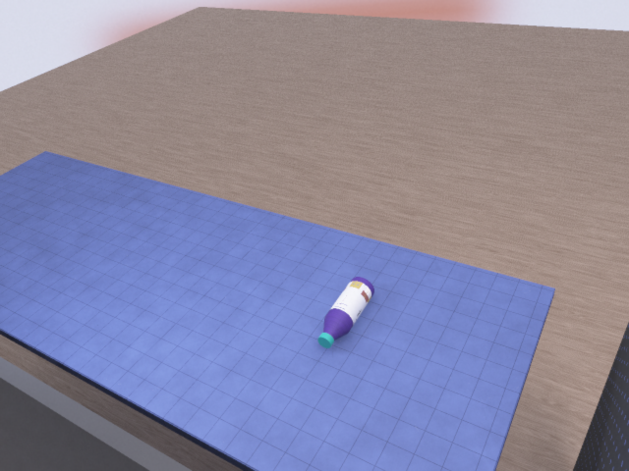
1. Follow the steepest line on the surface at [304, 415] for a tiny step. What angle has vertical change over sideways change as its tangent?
0 degrees
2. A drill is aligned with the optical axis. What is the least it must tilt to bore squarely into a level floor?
53 degrees
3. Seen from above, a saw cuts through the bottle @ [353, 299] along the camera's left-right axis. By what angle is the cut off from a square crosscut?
34 degrees
